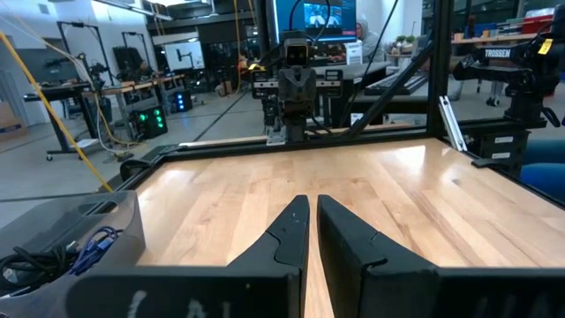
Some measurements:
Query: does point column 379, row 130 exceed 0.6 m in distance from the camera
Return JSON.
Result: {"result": true}
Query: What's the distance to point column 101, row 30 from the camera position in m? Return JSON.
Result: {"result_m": 4.63}
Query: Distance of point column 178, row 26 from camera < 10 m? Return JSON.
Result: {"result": true}
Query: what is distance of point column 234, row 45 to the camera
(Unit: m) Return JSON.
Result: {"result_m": 5.68}
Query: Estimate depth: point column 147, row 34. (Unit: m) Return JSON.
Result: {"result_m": 5.29}
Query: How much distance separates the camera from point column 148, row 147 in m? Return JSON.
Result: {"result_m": 3.94}
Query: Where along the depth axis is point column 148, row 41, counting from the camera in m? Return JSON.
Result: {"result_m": 5.30}
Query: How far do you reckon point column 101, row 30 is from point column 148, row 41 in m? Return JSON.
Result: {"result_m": 0.82}
